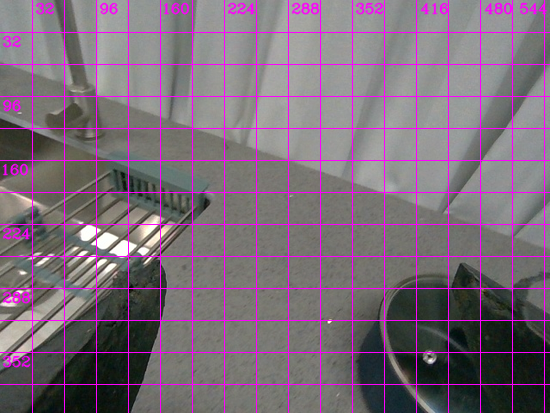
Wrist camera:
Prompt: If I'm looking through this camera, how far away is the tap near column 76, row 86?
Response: 22.6 inches from the camera.

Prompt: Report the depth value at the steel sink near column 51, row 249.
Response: It's roughly 20.3 inches from the lens.

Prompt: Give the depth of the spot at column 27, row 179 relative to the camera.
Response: Close to 27.6 inches.

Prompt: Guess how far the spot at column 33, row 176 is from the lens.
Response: Roughly 27.5 inches.

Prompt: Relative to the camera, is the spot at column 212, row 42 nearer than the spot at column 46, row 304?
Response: No.

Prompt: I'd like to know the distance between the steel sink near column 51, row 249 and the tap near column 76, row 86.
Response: Around 10.8 inches.

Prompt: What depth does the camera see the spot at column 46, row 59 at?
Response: 30.9 inches, roughly.

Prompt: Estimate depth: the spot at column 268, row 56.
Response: It's 23.2 inches away.

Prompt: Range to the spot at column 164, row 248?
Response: It's about 21.3 inches away.

